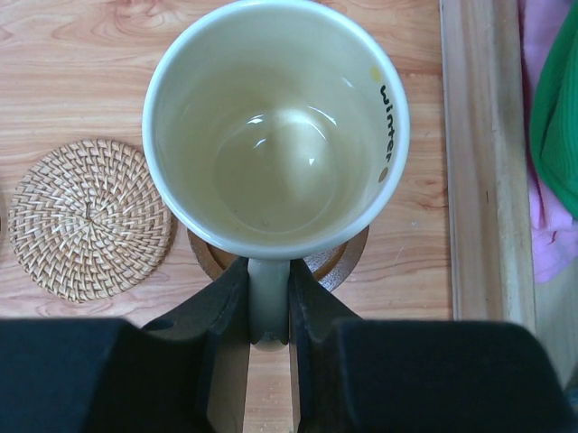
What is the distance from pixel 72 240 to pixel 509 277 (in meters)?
0.242

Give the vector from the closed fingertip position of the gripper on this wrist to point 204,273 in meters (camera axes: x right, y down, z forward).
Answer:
(-0.044, 0.017, 0.068)

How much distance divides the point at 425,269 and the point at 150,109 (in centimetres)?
18.7

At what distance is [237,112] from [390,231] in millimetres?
129

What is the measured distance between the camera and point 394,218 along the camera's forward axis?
22.2 cm

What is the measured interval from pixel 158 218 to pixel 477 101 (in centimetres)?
19.3

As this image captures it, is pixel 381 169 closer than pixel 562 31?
Yes

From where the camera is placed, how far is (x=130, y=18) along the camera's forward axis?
0.225 metres

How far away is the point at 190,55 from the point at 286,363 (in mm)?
179

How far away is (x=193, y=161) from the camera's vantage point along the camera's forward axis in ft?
0.411

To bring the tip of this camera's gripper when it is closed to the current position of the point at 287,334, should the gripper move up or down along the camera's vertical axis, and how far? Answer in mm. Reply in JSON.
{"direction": "down", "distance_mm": 22}

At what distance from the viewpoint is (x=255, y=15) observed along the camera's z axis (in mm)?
105

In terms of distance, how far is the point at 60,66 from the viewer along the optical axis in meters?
0.222

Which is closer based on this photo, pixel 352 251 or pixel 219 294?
pixel 219 294

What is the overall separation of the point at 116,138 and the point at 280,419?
0.663ft

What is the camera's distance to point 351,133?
0.421ft

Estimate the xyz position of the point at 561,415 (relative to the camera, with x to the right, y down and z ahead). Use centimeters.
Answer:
(2.3, 1.7, 2.9)

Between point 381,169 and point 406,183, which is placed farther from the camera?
point 406,183

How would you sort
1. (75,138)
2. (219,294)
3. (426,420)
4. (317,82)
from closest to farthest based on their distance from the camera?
(426,420)
(219,294)
(317,82)
(75,138)

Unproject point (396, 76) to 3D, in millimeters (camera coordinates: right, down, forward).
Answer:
(31, -39, 99)

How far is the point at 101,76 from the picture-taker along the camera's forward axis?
222 millimetres

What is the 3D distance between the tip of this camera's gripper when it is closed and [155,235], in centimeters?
9.6

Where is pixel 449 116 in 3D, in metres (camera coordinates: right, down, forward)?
(0.103, -0.061, 0.220)

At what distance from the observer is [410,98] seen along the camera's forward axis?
22.7 centimetres

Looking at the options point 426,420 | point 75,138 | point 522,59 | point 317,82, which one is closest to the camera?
point 426,420

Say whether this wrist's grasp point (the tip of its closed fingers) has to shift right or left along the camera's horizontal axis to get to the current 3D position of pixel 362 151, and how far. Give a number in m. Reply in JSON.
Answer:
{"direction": "right", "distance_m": 0.033}

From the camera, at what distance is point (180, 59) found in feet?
0.340
